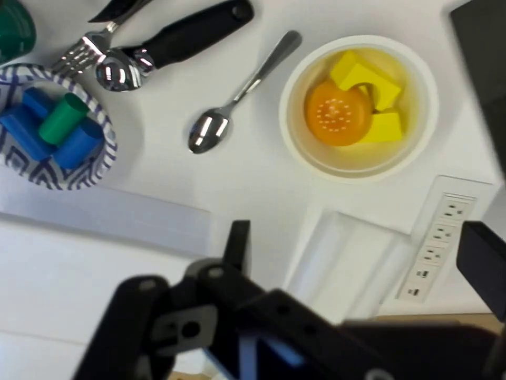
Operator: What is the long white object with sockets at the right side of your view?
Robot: It is a power strip.
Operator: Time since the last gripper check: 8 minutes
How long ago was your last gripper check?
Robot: My last gripper check was 8 minutes ago.
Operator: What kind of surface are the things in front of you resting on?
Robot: A white tabletop
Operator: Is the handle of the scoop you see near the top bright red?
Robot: No, the scoop's handle is black.
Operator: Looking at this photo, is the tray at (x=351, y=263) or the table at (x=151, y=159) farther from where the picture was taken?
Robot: The tray.
